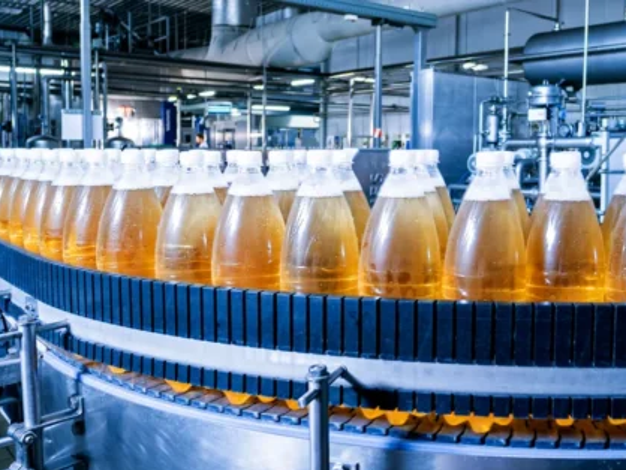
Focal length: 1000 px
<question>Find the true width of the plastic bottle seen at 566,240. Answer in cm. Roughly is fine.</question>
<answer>11 cm</answer>
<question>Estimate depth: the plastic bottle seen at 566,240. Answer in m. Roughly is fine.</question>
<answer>1.43 m</answer>
